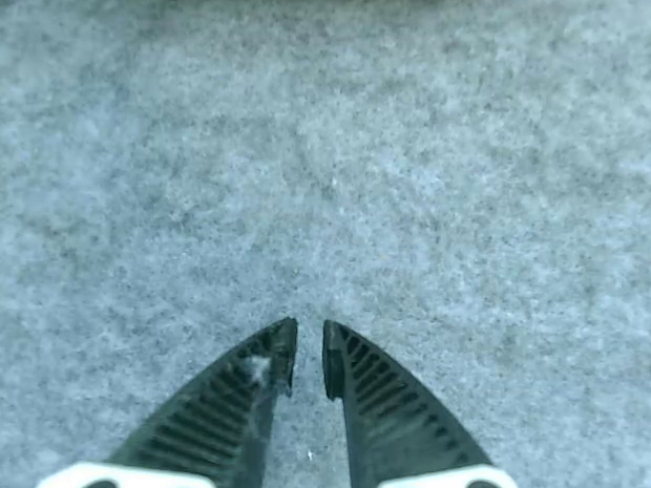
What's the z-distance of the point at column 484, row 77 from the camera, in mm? 152 mm
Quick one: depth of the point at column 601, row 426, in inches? 5.2 in
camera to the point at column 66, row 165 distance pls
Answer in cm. 15.1 cm
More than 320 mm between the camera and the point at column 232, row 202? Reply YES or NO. NO
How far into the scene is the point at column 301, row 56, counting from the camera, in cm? 15.5 cm
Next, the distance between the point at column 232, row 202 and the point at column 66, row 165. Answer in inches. 2.1 in
